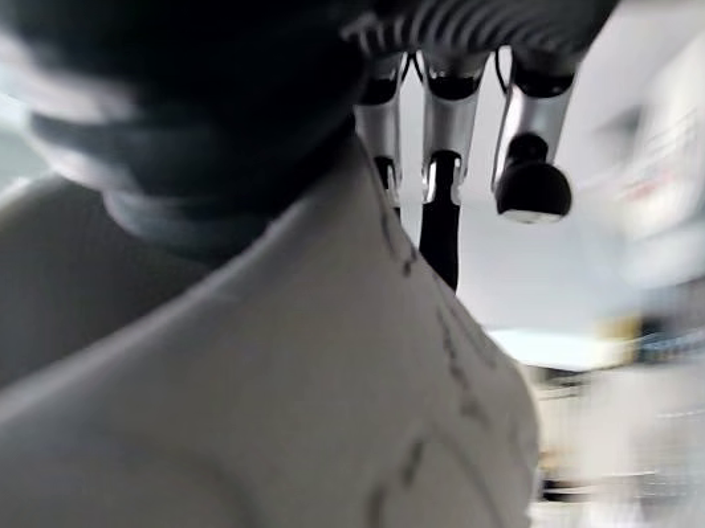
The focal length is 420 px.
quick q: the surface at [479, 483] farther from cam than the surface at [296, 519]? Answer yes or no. Yes.
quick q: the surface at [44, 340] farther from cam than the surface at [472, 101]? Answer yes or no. No.
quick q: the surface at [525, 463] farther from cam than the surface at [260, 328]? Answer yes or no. Yes.
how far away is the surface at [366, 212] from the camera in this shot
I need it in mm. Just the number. 62
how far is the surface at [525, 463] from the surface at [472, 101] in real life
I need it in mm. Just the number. 135
